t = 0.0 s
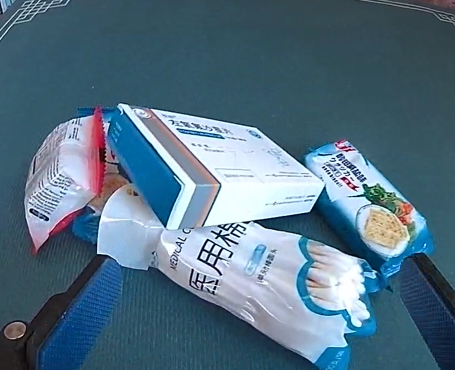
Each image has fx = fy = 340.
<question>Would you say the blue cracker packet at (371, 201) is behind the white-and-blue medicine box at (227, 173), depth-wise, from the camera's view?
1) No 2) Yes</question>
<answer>2</answer>
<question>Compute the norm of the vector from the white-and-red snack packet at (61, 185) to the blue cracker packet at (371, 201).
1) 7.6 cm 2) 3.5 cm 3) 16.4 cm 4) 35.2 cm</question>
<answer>3</answer>
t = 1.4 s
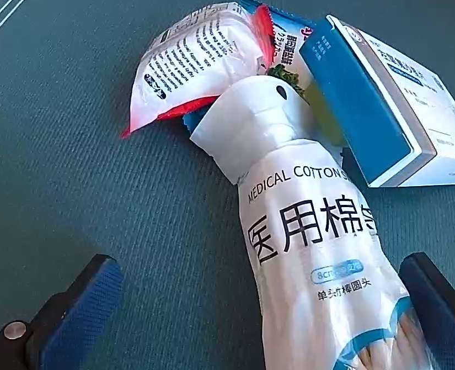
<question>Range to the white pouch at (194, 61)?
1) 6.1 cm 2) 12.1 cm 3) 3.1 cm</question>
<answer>2</answer>
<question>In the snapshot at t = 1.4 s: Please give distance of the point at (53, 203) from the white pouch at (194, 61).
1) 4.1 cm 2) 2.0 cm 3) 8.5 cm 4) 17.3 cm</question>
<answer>3</answer>
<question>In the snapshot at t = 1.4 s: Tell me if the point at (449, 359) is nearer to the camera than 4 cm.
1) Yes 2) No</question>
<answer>2</answer>
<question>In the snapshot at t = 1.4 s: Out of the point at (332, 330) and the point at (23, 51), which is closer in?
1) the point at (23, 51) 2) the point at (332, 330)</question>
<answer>2</answer>
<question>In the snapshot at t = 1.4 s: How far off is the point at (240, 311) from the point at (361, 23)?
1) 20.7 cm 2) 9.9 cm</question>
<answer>1</answer>
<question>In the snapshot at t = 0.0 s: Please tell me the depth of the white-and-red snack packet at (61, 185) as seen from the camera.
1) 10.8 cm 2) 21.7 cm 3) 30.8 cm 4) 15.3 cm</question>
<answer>4</answer>
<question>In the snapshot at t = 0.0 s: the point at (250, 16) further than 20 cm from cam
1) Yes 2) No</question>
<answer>1</answer>
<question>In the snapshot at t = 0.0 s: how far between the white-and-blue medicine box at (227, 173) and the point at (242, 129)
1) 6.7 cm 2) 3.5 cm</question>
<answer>1</answer>
